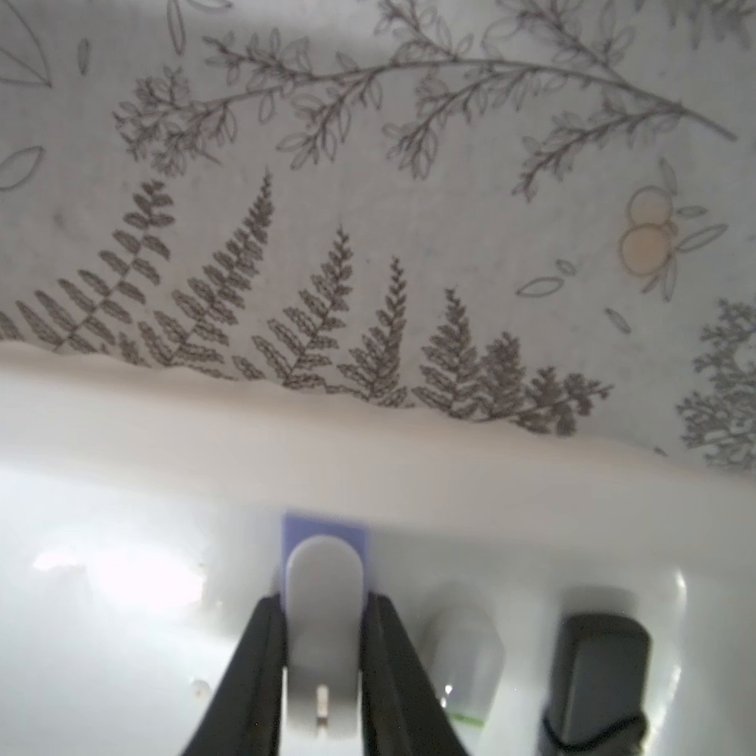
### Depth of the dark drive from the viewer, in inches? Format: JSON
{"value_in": 3.6}

